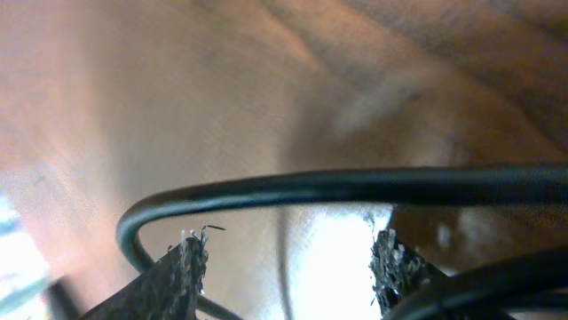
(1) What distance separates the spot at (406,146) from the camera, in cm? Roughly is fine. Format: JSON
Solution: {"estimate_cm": 9}
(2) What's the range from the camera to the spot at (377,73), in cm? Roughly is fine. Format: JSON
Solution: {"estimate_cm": 9}
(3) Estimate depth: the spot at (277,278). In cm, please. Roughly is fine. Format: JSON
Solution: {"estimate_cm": 14}
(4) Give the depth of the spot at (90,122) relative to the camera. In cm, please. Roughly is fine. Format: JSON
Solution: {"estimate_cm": 22}
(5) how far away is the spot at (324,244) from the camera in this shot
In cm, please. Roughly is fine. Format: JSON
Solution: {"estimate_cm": 12}
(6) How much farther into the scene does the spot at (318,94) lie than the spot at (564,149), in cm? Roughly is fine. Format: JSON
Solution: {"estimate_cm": 4}
